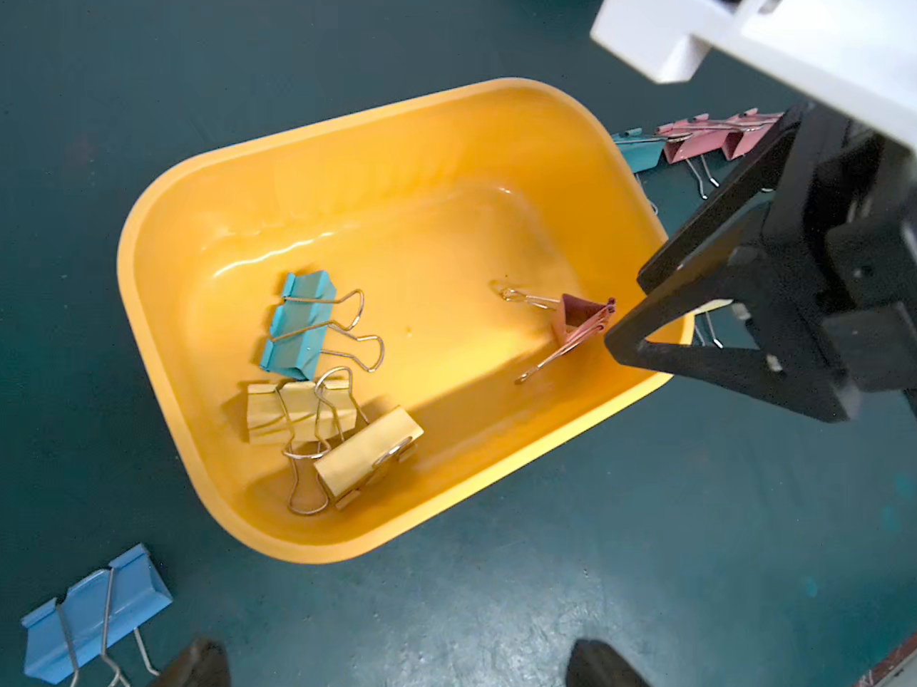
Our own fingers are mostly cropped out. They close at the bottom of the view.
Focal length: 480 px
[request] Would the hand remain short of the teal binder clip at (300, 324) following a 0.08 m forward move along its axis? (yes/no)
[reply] yes
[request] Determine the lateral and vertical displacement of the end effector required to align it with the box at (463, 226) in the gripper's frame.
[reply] Move the gripper 3.9 cm right and 4.3 cm up.
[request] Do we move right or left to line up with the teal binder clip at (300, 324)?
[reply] For the teal binder clip at (300, 324), it's left.
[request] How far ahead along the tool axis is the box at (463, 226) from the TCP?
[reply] About 23.8 cm along the axis.
